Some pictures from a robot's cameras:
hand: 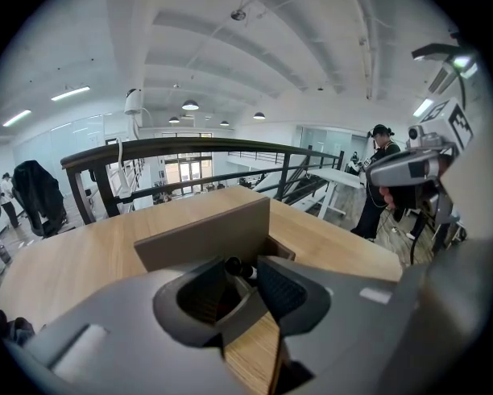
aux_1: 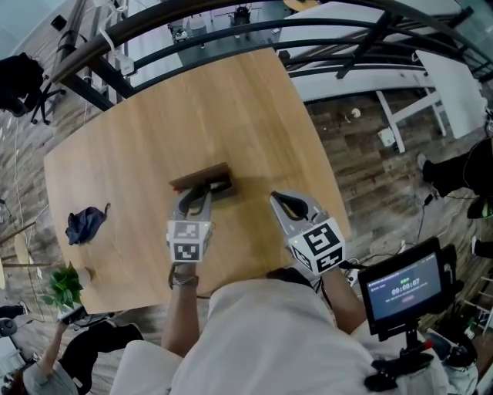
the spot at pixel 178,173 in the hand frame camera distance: 19.6 ft
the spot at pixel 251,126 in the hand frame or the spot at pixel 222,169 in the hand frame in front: the spot at pixel 251,126 in the hand frame
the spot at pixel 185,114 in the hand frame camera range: 15.1 ft
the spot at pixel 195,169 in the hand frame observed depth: 21.1 ft
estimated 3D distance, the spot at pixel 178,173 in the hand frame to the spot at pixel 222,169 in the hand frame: 8.1 ft
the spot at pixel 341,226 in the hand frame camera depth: 5.0 ft
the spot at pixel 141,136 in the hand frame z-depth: 13.1 ft
